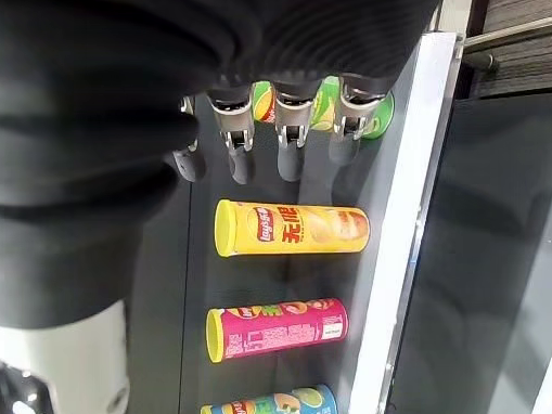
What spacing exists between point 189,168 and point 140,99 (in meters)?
0.14

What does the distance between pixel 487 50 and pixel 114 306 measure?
1.04 metres

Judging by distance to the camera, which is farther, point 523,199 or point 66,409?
point 523,199

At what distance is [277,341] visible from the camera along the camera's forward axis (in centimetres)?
44.4

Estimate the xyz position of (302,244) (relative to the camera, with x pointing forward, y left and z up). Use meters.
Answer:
(0.414, -0.032, -0.046)

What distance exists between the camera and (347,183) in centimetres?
50.5

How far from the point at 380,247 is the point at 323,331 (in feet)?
0.48

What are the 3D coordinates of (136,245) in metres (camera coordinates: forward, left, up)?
(0.068, 0.028, -0.008)

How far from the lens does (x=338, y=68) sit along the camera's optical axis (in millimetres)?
89

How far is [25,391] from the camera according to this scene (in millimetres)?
56

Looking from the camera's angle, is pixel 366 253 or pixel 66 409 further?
pixel 366 253

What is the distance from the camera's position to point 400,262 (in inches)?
17.47

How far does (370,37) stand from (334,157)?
0.344ft

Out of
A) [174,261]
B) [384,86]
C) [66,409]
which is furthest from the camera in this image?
[174,261]

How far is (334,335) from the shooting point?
49.5cm

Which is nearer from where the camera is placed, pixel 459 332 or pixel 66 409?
pixel 66 409

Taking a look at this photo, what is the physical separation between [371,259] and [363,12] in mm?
418

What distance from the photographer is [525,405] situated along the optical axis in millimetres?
662

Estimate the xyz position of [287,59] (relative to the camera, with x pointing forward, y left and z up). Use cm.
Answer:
(8.1, -0.3, 3.4)

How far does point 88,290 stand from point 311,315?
455 millimetres

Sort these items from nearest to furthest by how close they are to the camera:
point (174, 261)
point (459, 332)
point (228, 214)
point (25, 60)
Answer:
1. point (25, 60)
2. point (228, 214)
3. point (174, 261)
4. point (459, 332)

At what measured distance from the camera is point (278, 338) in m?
0.44

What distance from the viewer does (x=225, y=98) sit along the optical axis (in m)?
0.13
